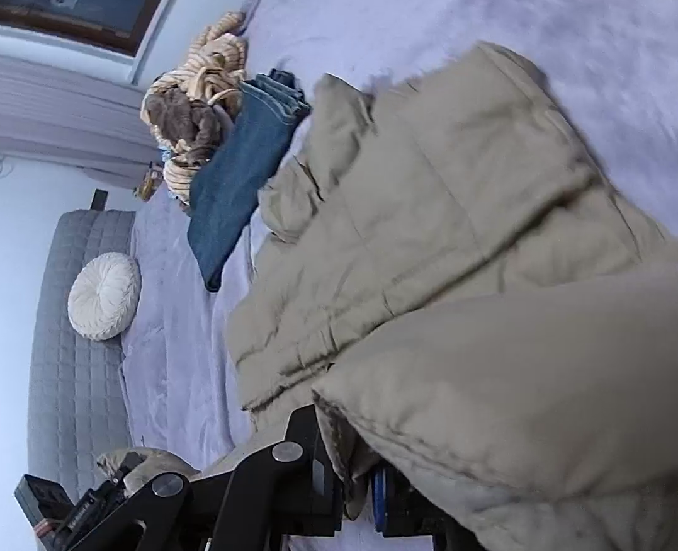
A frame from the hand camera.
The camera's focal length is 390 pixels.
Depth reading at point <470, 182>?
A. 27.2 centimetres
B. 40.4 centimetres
A
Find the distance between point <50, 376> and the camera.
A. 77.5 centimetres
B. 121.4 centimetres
B
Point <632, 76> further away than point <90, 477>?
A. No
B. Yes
A
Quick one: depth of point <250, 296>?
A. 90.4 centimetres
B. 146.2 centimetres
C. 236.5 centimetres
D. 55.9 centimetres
D
